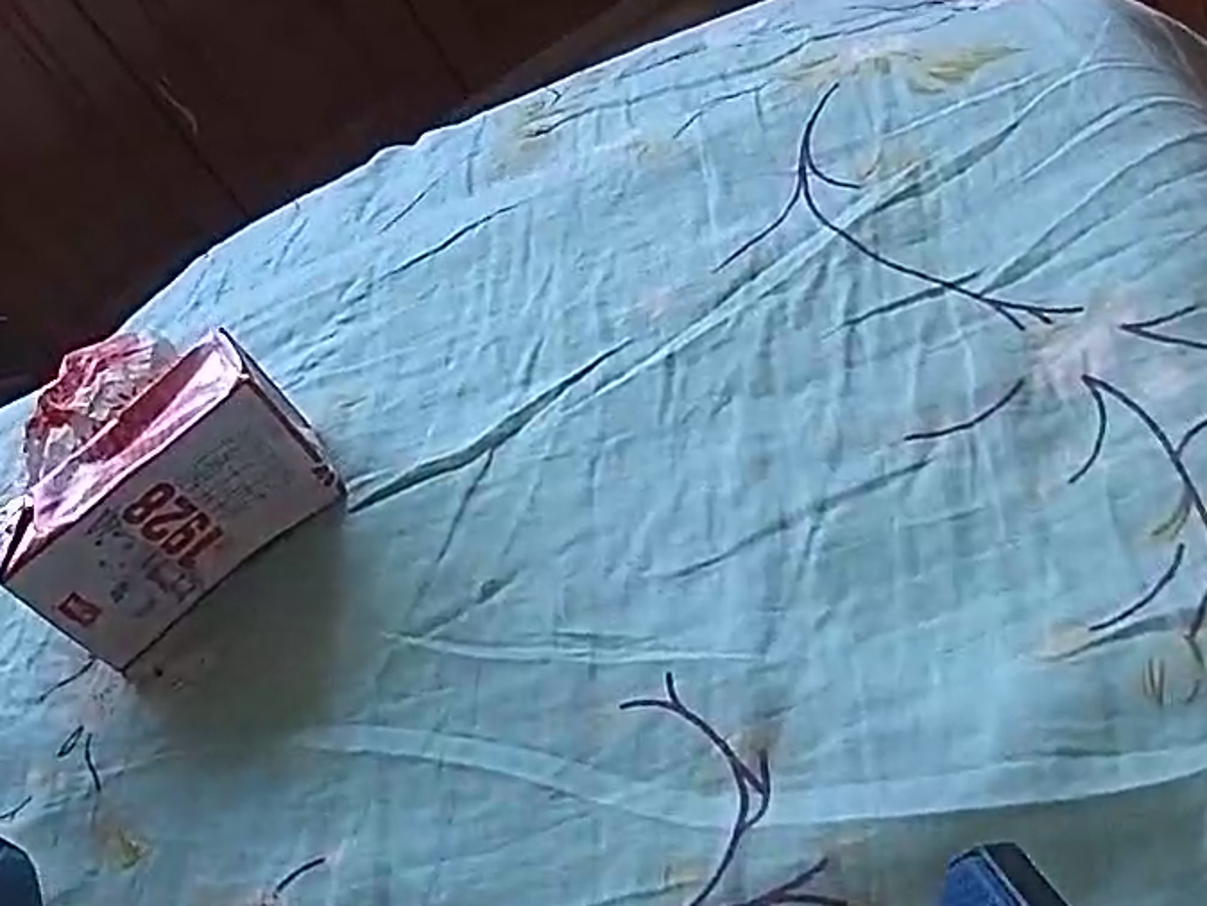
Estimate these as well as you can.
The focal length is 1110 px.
Operator: How wide must the gripper open to fit around the red carton? Give it in inches.
Robot: approx. 2.0 inches
Operator: please estimate depth for the red carton
Give it in inches.
Robot: approx. 10.8 inches
